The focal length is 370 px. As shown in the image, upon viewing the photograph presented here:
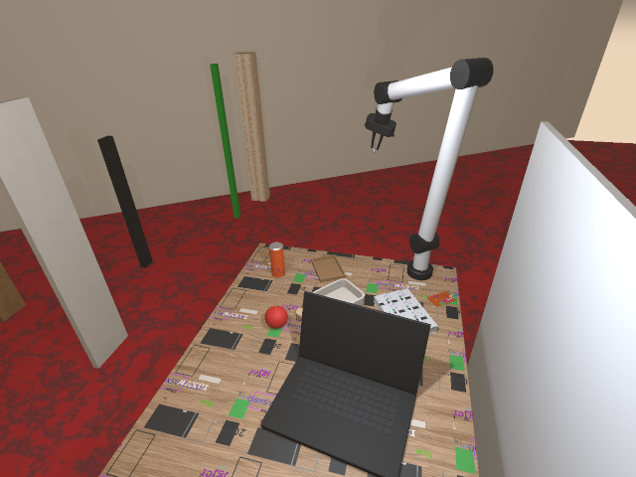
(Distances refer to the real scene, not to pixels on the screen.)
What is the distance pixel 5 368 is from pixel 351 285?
1923 mm

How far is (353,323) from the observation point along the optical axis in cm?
98.0

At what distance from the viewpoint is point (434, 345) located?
1.119 metres

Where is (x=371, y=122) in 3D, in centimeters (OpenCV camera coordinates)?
(20.2, -44.1, 140.0)

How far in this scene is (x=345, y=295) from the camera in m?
1.313

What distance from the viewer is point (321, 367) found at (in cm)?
104.4

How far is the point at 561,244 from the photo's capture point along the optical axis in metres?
0.879

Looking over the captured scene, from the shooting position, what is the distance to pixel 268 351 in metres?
1.111

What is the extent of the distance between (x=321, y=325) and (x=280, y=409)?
0.777 feet

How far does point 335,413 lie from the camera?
3.029 feet

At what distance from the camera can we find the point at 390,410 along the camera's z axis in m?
0.927

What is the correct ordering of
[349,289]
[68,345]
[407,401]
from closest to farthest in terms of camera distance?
1. [407,401]
2. [349,289]
3. [68,345]

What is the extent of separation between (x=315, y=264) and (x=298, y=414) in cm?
64.5

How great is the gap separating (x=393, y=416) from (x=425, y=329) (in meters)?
0.233

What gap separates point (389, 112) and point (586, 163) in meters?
0.686

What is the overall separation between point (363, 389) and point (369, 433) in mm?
121

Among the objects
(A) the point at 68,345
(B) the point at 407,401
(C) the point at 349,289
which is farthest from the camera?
(A) the point at 68,345

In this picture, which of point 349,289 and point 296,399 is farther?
point 349,289

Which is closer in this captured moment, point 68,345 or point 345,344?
point 345,344

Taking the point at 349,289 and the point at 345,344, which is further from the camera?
the point at 349,289

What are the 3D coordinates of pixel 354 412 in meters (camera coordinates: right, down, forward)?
(0.091, 0.438, 0.924)

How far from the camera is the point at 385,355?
96.8cm

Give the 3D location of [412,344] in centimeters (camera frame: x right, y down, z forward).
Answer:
(24.0, 26.7, 93.0)
